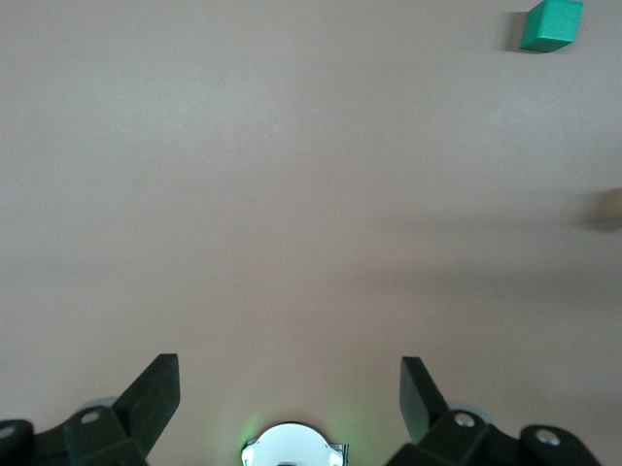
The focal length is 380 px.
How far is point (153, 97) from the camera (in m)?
0.58
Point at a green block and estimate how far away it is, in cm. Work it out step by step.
Position in the image: (551, 24)
Edges: (526, 20), (577, 31)
Size in the image = sqrt((577 - 526)^2 + (31 - 20)^2) = 52 px
Real size ≈ 6.7 cm
Distance from the camera = focal length * real size / size in the image = 380 * 6.7 / 52 = 49.0 cm
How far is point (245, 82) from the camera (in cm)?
56.8
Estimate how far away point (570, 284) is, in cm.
62.0
